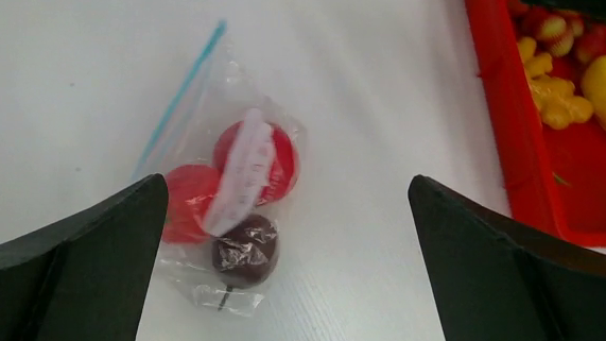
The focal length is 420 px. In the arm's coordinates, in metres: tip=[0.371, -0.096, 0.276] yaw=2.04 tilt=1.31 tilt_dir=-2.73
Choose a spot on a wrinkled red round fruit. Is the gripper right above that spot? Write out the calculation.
Wrinkled red round fruit: pixel (192, 183)
Where the gripper would land: (243, 264)
Offset right in the image ~ -0.047 m
Offset up in the image ~ 0.058 m
Image right, in the arm's axes = (cos(yaw), sin(yaw)) = (cos(2.04), sin(2.04)) = (-0.452, 0.892)
Image up, in the arm's axes = (-sin(yaw), cos(yaw)) = (-0.892, -0.452)
Move = offset right * image right + offset up * image up = -0.047 * (-0.452, 0.892) + 0.058 * (-0.892, -0.452) = (-0.030, -0.068) m
Goal = tip + move = (0.371, -0.096) + (-0.030, -0.068) = (0.341, -0.164) m
Distance to move = sqrt((-0.030)**2 + (-0.068)**2) = 0.074 m
Lined up (within 0.02 m)? 0.074 >= 0.02, so no
